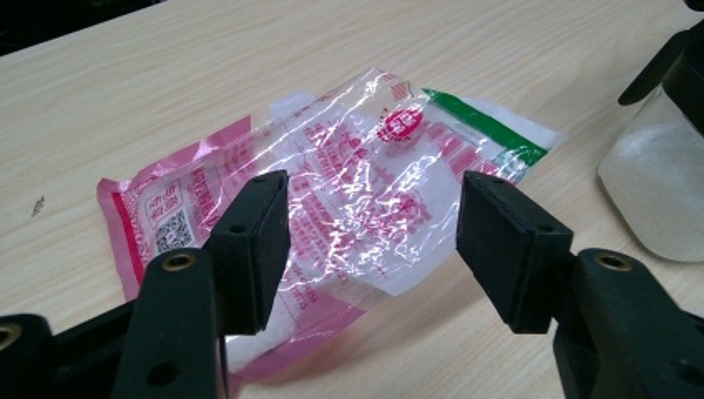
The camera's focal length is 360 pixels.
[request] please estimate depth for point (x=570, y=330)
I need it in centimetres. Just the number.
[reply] 7
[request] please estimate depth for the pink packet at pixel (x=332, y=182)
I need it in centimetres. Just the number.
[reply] 19
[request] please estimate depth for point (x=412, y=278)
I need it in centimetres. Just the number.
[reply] 15
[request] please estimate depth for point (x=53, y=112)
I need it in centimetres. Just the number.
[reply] 29
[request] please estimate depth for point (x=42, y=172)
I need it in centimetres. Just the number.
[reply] 25
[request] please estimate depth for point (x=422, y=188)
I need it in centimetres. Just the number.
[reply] 18
